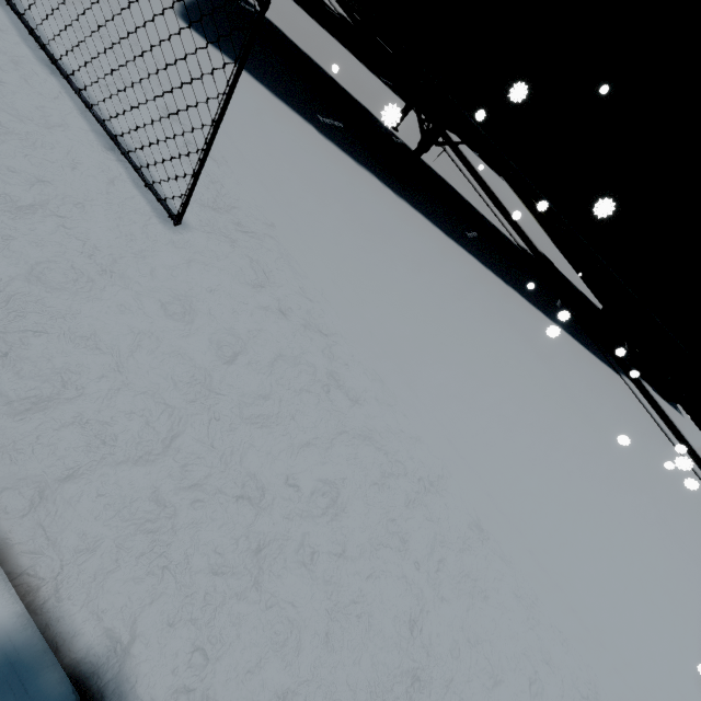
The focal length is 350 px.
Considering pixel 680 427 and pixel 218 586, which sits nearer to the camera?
pixel 218 586

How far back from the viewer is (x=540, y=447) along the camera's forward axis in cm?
449

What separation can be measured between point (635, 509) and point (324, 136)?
743cm

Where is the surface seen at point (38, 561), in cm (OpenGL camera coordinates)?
(-116, -78, -130)

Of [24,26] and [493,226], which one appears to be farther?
[493,226]

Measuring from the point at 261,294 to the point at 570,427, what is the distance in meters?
5.24

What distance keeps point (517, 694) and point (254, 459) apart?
2332mm

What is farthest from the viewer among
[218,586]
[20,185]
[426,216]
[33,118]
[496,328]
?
[426,216]

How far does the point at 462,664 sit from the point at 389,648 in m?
0.62

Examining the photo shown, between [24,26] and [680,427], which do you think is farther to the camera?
[680,427]

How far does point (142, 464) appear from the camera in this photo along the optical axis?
64.9 inches

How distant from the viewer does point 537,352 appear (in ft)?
20.5

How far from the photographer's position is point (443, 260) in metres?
5.64

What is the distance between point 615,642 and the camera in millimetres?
3432

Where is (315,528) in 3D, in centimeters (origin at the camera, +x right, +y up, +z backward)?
(-20, -102, -201)

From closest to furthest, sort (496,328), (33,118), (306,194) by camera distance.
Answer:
(33,118), (306,194), (496,328)

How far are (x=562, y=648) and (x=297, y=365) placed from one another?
313 cm

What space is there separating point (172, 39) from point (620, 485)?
8.57 metres

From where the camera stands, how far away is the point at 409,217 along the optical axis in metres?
5.67

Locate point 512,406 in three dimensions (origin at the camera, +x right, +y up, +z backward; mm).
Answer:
(2103, -734, -4562)

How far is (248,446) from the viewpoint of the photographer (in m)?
2.01

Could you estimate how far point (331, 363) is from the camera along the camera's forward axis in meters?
2.77

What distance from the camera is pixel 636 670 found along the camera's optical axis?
3.43 metres
